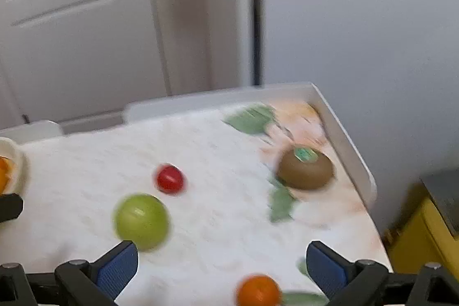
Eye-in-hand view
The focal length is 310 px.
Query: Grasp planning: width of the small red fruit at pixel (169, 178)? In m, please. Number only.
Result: 0.032
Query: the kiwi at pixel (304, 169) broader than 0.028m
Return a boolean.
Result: true
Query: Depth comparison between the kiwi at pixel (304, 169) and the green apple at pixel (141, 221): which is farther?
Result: kiwi
